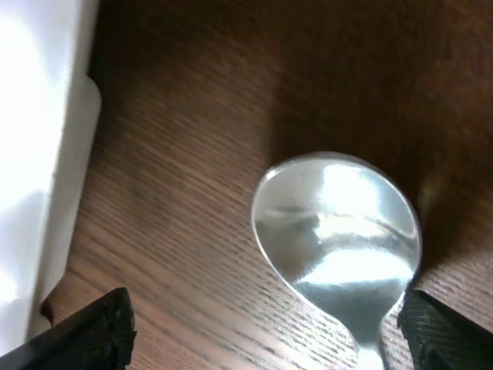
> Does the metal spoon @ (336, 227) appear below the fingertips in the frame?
No.
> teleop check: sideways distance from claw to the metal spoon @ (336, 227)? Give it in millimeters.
About 20 mm to the right, I think.
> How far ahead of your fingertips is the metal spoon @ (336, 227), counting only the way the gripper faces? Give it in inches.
Around 0.3 in to go.
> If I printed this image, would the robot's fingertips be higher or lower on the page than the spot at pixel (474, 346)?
The robot's fingertips are higher in the image.
